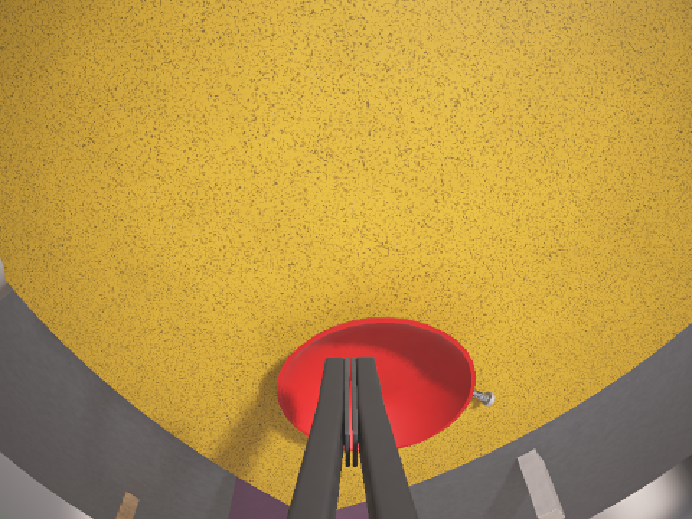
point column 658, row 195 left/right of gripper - right
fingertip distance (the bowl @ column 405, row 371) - 11.6 cm
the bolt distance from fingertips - 17.0 cm
